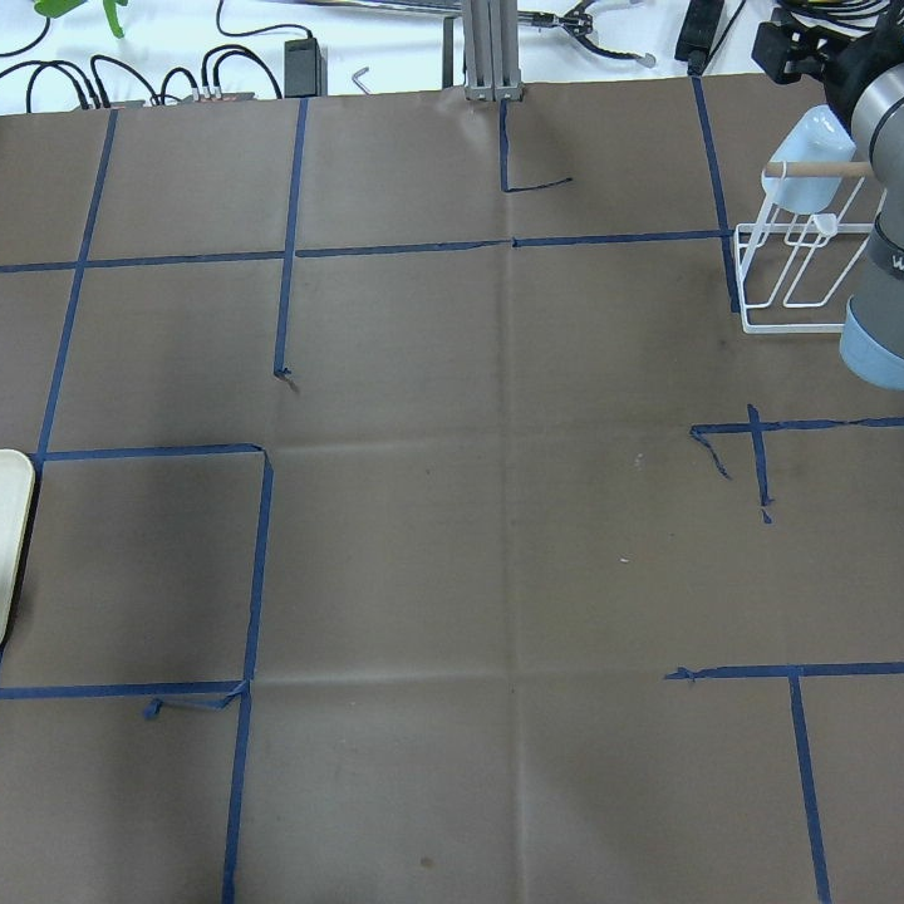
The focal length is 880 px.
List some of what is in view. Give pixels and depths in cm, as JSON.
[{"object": "black power adapter", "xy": [305, 69], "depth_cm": 120.2}, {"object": "grey claw tool", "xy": [578, 21], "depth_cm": 121.4}, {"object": "aluminium frame post", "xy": [491, 28], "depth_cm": 97.5}]
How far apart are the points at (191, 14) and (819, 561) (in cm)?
115.2
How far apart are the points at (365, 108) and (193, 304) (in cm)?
33.1
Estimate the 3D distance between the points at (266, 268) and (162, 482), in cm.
27.1
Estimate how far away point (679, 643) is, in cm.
79.2
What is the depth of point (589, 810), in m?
0.735
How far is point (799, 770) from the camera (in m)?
0.743
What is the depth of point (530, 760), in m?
0.757
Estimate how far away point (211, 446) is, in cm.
90.2
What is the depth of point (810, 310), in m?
0.927
